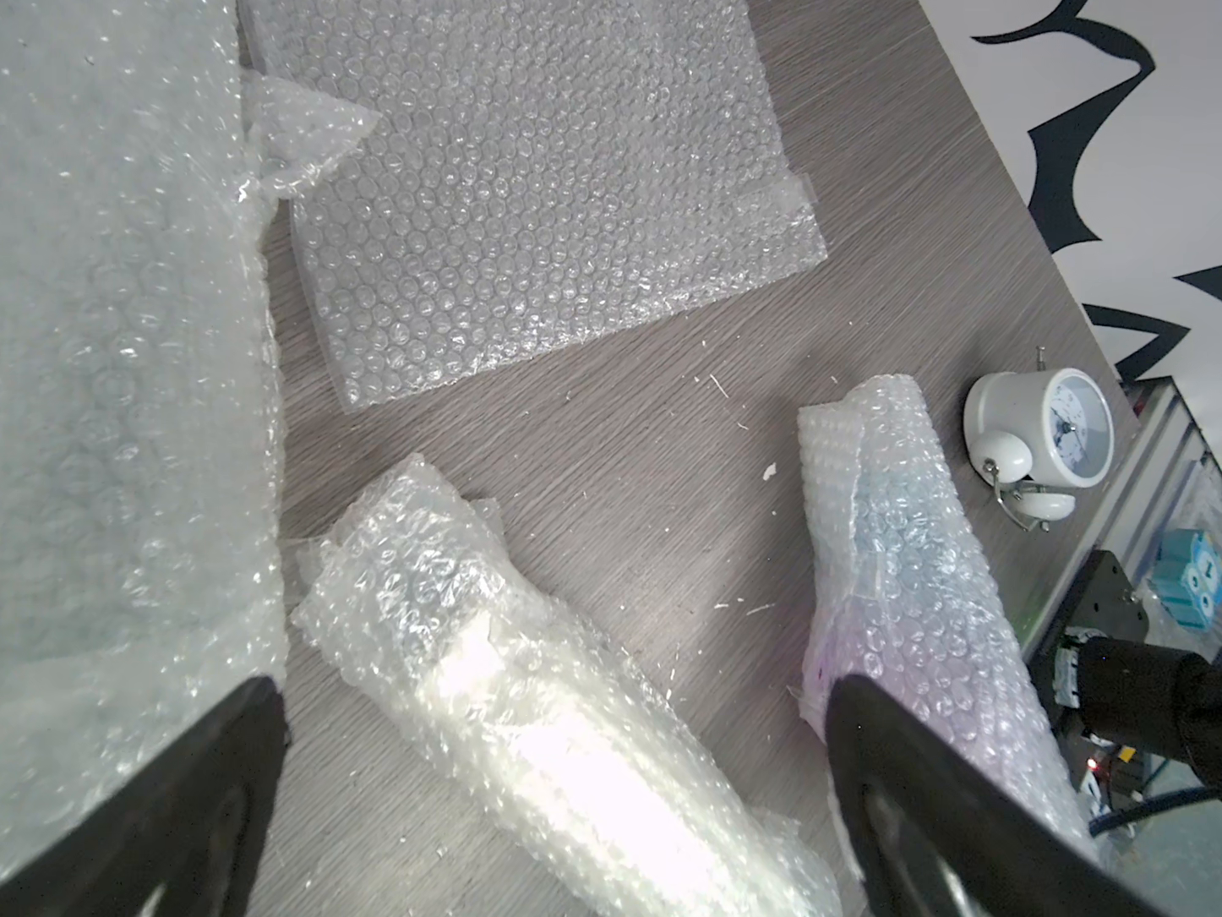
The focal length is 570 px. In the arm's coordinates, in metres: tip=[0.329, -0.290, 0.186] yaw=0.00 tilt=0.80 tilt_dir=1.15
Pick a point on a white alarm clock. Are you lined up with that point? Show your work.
White alarm clock: pixel (1040, 437)
Where the gripper would land if lowered vertically: (425, 626)
Error right in the picture ≈ 0.387 m
Error up in the picture ≈ 0.084 m
Picture right, in the arm's axes = (cos(yaw), sin(yaw)) = (cos(0.00), sin(0.00)) = (1.000, 0.000)
Picture up, in the arm's axes = (-sin(yaw), cos(yaw)) = (0.000, 1.000)
Move = error right * picture right + error up * picture up = 0.387 * (1.000, 0.000) + 0.084 * (0.000, 1.000) = (0.387, 0.084) m
New position = tip + move = (0.329, -0.290) + (0.387, 0.084) = (0.716, -0.206) m
Distance to move = sqrt(0.387^2 + 0.084^2) = 0.396 m
Lined up (within 0.02 m)? 0.396 >= 0.02, so no
